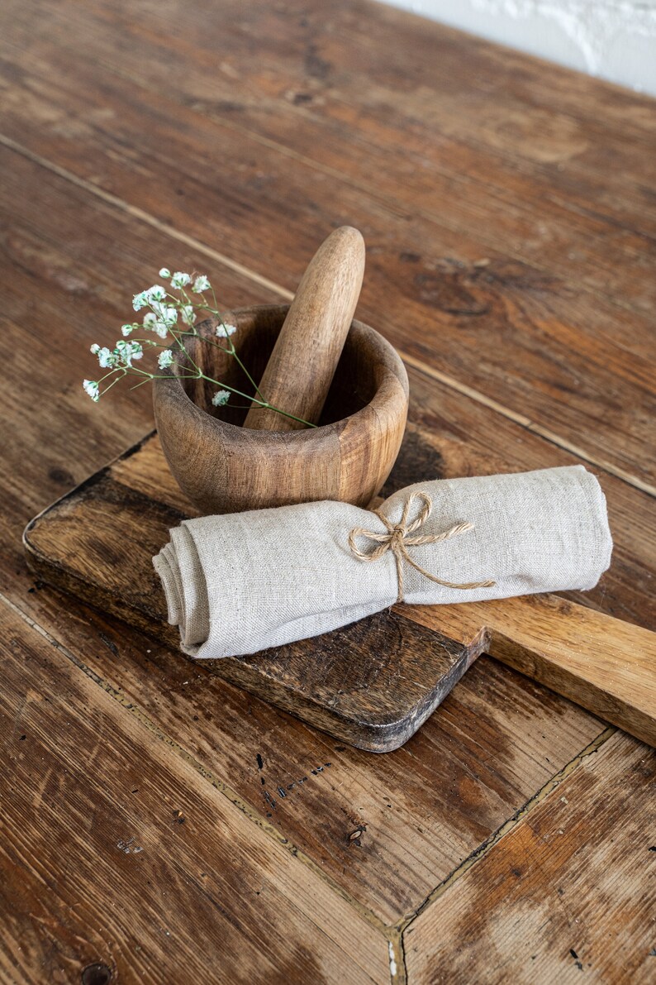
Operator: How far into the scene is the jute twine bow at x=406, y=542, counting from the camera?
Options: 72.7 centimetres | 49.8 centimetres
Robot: 72.7 centimetres
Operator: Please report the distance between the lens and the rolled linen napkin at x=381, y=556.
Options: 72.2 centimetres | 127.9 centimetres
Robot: 72.2 centimetres
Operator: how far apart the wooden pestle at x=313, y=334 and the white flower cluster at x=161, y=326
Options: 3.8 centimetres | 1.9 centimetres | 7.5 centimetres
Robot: 7.5 centimetres
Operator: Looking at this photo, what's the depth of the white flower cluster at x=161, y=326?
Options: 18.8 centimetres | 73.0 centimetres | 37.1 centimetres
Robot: 73.0 centimetres
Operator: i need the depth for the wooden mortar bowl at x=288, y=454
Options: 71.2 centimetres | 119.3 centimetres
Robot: 71.2 centimetres
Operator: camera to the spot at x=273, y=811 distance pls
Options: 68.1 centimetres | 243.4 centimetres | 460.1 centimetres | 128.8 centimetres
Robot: 68.1 centimetres
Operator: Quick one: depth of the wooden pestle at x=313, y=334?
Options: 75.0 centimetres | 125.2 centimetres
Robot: 75.0 centimetres
